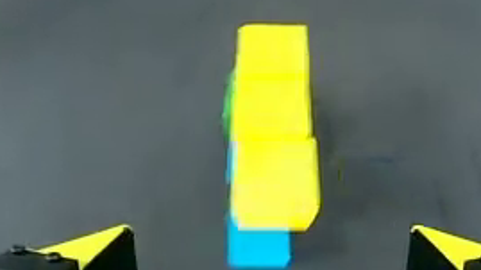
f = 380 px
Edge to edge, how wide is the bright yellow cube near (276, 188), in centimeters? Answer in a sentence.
The bright yellow cube near (276, 188) measures 3.3 centimeters across.
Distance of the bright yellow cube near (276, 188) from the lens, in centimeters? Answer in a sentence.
The range from the camera to the bright yellow cube near (276, 188) is 13.8 centimeters.
